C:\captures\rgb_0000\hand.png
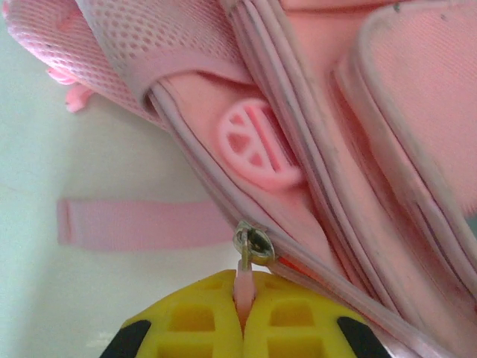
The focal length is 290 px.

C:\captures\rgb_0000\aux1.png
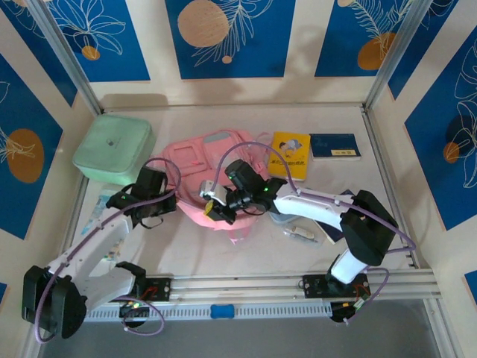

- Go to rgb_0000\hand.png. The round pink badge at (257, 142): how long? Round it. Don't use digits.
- three centimetres
